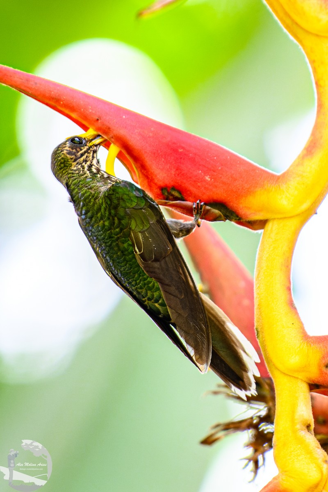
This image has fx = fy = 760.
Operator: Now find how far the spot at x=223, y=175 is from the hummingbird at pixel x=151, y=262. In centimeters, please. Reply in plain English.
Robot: 4.2 centimetres or so.
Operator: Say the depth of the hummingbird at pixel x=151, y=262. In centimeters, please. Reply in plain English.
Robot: 18.6 centimetres.
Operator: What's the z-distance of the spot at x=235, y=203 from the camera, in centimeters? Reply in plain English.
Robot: About 15.3 centimetres from the camera.
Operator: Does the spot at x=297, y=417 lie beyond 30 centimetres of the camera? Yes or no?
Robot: No.
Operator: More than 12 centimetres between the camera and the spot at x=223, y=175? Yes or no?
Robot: Yes.
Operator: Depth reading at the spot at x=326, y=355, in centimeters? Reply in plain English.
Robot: Looks like 14.7 centimetres.
